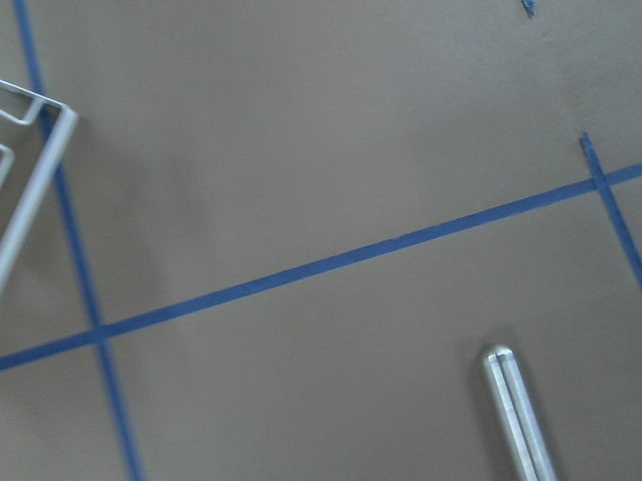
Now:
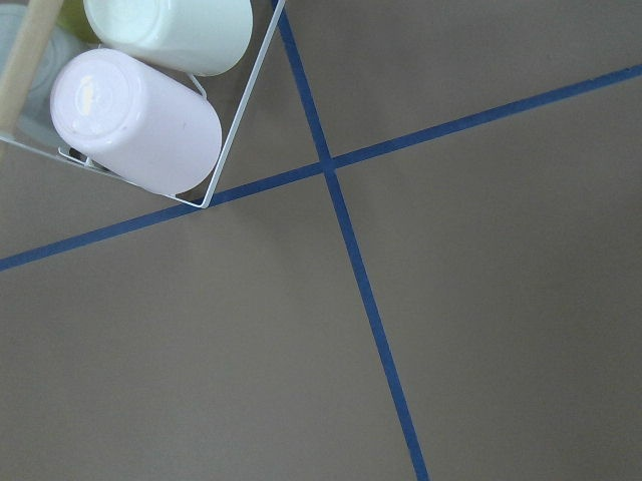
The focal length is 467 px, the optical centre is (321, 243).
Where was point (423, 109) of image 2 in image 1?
[209, 271]
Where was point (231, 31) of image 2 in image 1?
out of view
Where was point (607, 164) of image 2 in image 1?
[416, 334]
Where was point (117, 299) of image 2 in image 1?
out of view
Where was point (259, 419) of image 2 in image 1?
out of view
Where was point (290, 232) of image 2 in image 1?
[49, 415]
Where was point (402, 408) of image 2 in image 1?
out of view
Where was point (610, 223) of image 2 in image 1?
[421, 405]
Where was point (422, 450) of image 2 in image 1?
out of view
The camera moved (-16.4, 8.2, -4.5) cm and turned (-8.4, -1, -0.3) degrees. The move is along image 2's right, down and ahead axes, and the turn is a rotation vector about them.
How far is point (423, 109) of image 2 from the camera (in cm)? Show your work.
In image 1: (209, 271)
Lens distortion: small
Without the rotation = (209, 271) rotated by (8.4, 1, 0.3) degrees = (217, 202)
Disparity in x = 217 - 423 = -206 px
Pixels from centre = 217 - 321 = -104 px
Depth = (focal length * move right - pixels from centre * move ahead) / disparity = (467 * (-16.4) - (-104) * (-4.5)) / (-206) = (-7658.8 - 468) / (-206) = -8126.8 / (-206) = 39.5 cm
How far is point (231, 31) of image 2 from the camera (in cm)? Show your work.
In image 1: out of view, so can't triangulate
Depth by eye ≈ 29.4 cm
